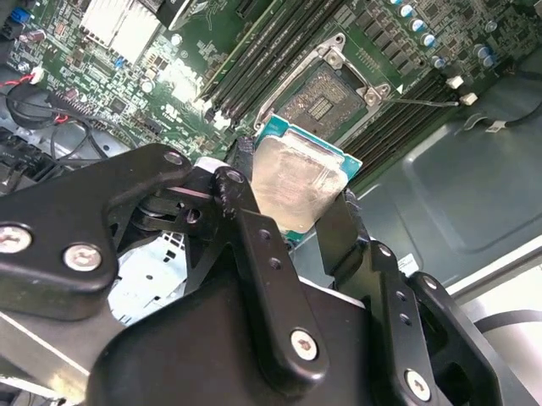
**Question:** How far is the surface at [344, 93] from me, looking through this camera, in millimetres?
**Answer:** I'd say 273 millimetres.

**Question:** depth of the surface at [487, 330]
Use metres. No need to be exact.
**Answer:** Roughly 0.33 metres from the viewpoint.

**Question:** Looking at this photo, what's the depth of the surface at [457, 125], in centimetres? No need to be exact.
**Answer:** Close to 28 centimetres.

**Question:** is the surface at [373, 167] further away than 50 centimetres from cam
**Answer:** No.

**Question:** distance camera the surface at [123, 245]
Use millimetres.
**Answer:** Depth: 91 millimetres.

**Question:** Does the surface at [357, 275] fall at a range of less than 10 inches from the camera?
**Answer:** Yes.

